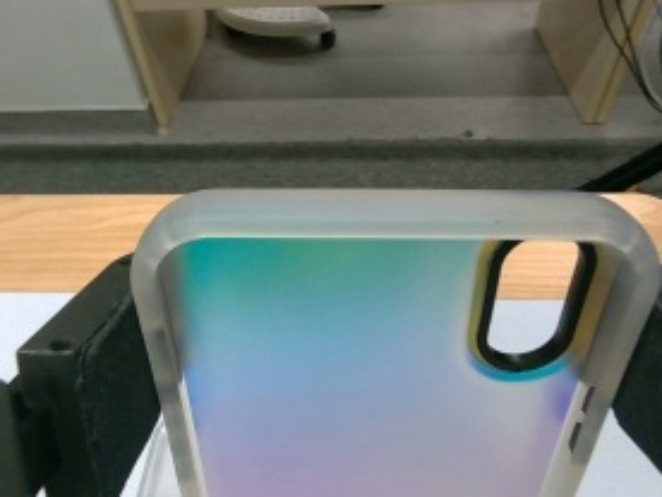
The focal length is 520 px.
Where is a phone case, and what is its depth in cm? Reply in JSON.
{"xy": [356, 421], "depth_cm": 8.1}
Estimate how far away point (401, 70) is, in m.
1.625
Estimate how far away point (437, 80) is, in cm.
158.3
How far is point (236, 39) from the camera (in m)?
1.804
